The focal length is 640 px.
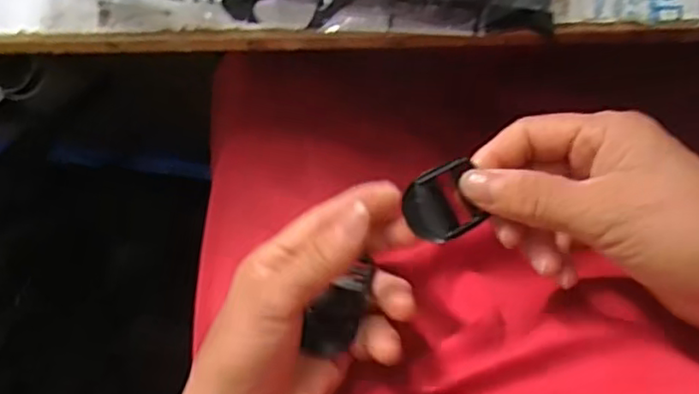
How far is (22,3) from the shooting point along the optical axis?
1.150 feet

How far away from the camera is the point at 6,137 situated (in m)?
0.79

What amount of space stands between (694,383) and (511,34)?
0.17 metres

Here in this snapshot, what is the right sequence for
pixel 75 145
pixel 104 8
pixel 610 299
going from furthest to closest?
pixel 75 145, pixel 104 8, pixel 610 299

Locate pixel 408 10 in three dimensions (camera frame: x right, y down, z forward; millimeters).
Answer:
(28, -90, 309)

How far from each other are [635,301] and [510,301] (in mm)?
61

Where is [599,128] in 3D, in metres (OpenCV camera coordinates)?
(0.106, -0.029, 0.273)

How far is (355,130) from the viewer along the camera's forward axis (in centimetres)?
39.0

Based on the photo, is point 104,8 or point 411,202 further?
point 104,8

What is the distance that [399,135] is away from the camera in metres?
0.40

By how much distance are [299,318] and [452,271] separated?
10.9 cm

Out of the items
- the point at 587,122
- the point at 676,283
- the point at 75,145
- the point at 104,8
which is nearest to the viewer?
the point at 676,283

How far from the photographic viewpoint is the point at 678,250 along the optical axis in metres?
0.24

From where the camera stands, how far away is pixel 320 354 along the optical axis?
1.006ft

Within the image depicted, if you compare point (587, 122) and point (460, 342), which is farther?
point (460, 342)

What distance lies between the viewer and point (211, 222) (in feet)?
1.33

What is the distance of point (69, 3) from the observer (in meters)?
0.35

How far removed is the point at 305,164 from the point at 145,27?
0.379ft

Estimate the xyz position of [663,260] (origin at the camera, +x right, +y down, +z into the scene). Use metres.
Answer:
(0.119, 0.024, 0.244)

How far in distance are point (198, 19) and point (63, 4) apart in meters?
0.08

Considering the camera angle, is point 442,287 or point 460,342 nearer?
point 460,342

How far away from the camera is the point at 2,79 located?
2.632ft
